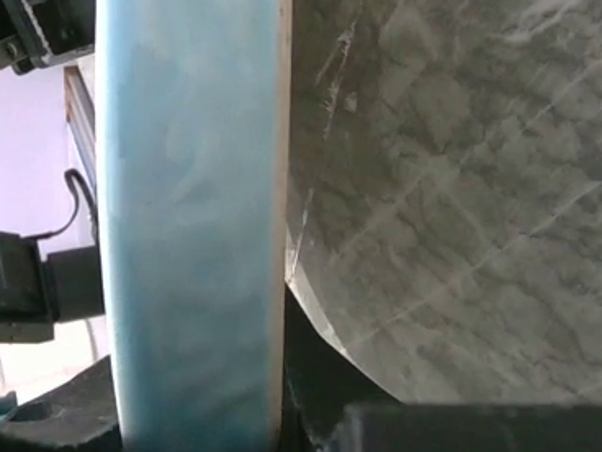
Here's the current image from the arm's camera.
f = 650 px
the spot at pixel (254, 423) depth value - 6.8 cm
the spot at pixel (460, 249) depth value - 16.6 cm
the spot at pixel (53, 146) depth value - 78.7 cm
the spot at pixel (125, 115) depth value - 5.9 cm
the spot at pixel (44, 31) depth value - 23.2 cm
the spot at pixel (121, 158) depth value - 5.9 cm
